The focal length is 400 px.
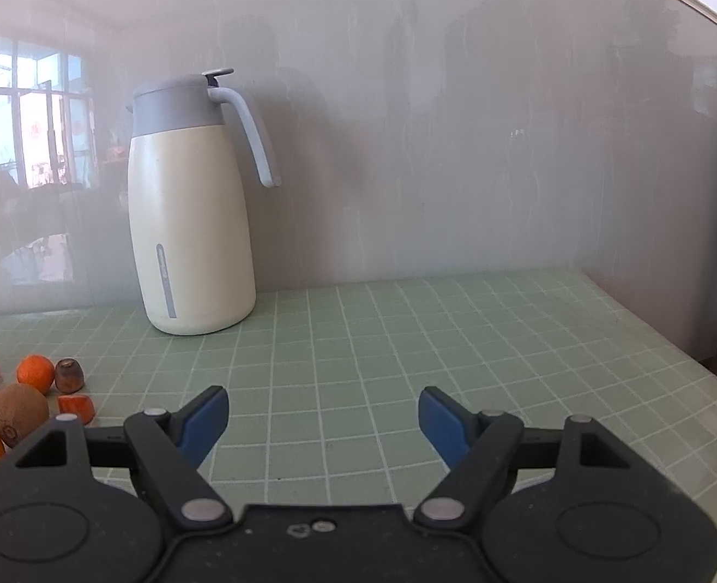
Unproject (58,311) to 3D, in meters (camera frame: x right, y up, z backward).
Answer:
(-0.406, -0.026, -0.443)

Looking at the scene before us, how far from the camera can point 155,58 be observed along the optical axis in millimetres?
398

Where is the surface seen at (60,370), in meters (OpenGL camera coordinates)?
(-0.259, -0.069, -0.281)

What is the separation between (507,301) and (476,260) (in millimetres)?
107

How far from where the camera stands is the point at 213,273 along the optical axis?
1.240 feet

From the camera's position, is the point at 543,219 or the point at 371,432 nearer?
the point at 371,432

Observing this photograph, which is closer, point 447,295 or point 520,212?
point 447,295

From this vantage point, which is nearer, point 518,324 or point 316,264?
point 518,324

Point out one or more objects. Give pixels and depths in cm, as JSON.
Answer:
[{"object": "green table", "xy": [443, 342], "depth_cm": 37.4}]

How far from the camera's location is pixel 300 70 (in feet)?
1.42

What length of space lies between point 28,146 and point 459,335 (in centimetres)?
60.4

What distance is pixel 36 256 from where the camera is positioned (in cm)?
45.5

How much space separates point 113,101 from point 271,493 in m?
0.48

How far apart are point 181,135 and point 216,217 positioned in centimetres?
8.7

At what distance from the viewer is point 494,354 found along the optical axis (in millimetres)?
352

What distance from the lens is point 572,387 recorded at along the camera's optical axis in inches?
11.64

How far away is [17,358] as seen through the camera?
13.11 inches

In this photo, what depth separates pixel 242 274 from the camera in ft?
1.34
